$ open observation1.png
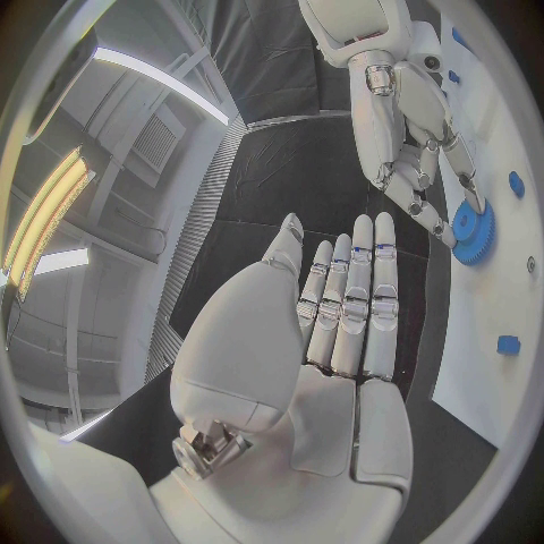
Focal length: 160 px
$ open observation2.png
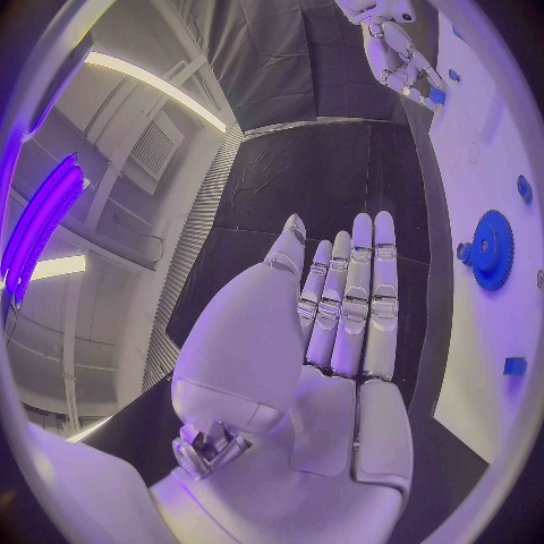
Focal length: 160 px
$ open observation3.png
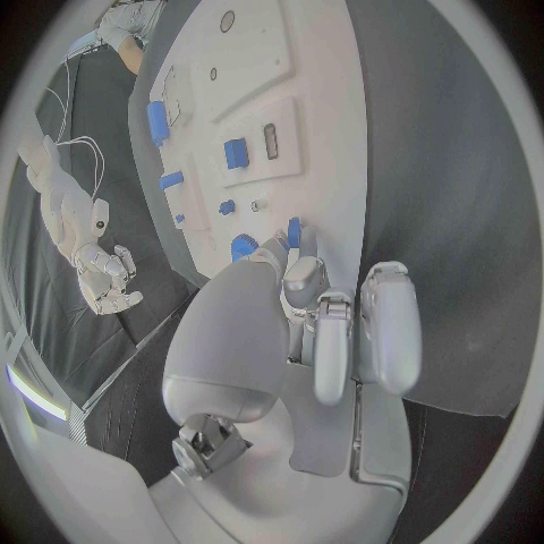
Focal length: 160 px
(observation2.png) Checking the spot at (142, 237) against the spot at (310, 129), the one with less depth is the spot at (310, 129).
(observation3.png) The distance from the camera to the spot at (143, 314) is 0.97 m.
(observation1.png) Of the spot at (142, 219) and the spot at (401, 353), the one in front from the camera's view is the spot at (401, 353).
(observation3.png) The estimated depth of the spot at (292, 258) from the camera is 0.17 m.
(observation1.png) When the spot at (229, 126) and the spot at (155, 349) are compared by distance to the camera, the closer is the spot at (155, 349).
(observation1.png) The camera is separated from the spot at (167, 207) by 1.39 m.
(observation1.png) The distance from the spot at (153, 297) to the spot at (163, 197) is 0.90 m.
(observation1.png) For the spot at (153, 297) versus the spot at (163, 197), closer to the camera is the spot at (153, 297).
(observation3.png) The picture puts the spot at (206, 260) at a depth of 0.32 m.
